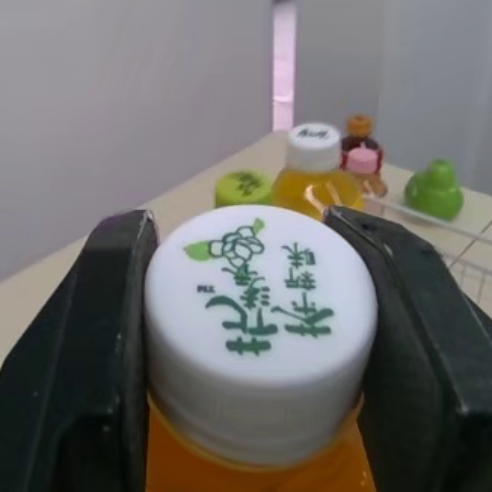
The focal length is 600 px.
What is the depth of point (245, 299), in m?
0.075
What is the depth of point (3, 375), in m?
0.063
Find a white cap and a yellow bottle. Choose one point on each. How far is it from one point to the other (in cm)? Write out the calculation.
White cap: pixel (261, 299), depth ≈ 7.5 cm
Yellow bottle: pixel (311, 183), depth ≈ 34.3 cm
Gap in the image plane ≈ 6.2 cm
Depth gap = 34.3 − 7.5 = 26.8 cm
Total distance = √(gap in the image plane² + depth gap²) = √(6.2² + 26.8²) = 27.5 cm
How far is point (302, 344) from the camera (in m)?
0.070
